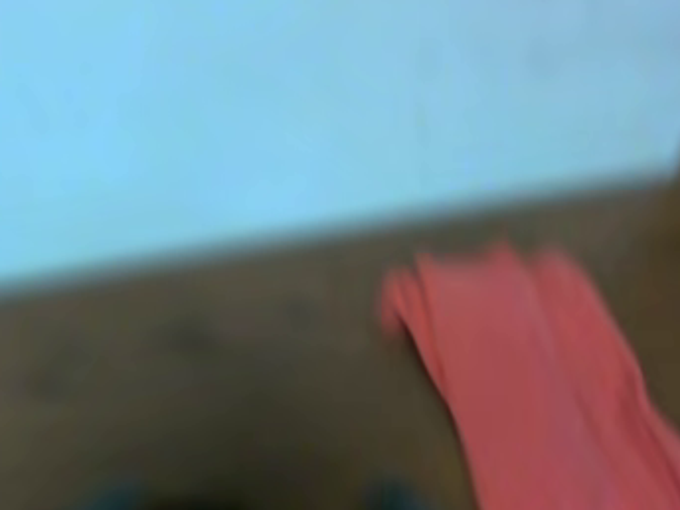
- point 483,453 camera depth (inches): 13.0
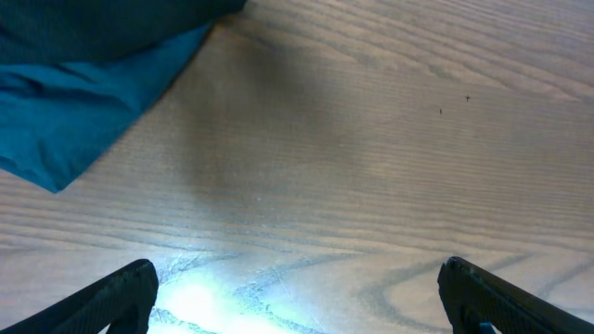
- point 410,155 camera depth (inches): 11.7
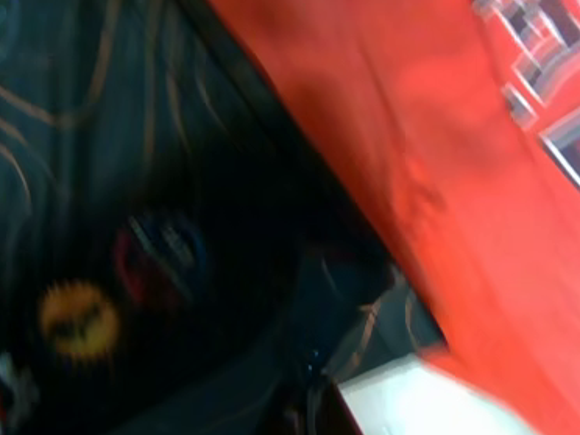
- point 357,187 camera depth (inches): 7.9
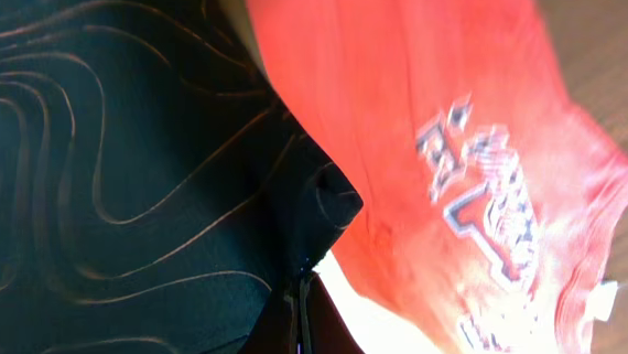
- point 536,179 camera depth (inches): 11.5
